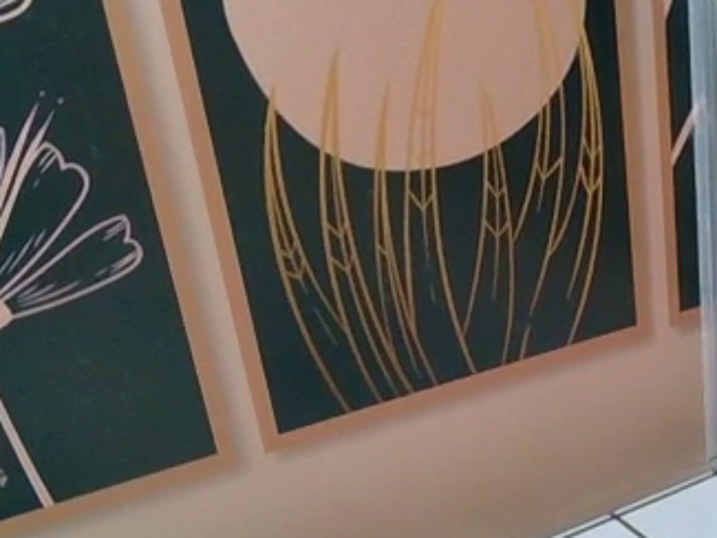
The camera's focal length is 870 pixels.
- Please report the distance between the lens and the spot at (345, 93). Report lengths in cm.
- 59.3 centimetres
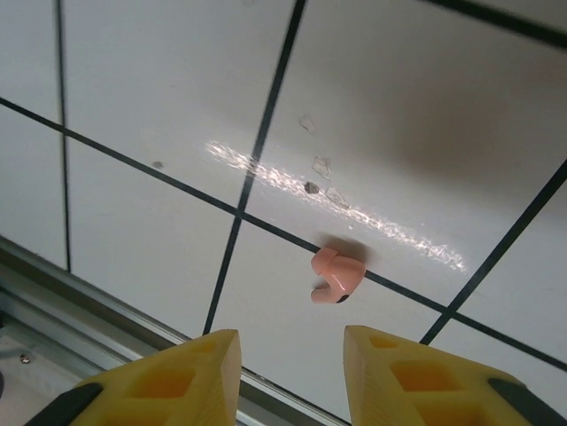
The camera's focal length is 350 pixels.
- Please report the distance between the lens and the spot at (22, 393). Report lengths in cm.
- 33.2 centimetres
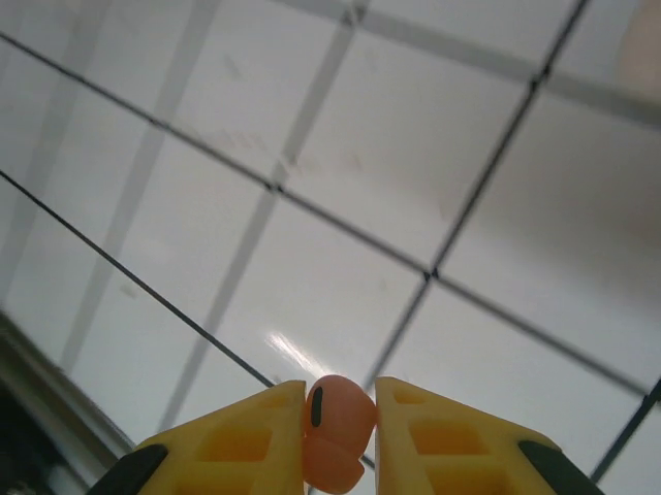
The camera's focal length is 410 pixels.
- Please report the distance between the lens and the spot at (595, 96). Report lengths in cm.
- 17.1 centimetres
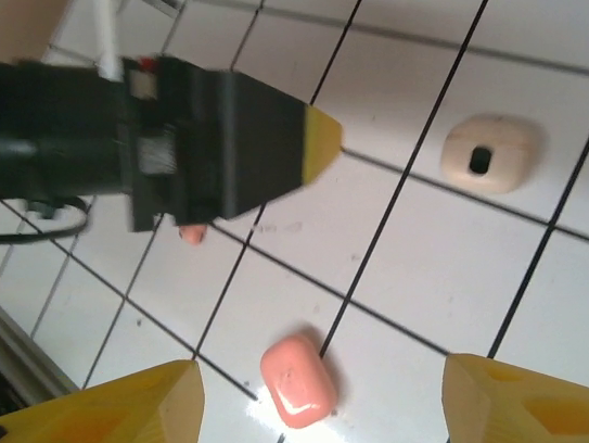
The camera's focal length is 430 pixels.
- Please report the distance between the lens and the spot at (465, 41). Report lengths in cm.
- 30.4 centimetres
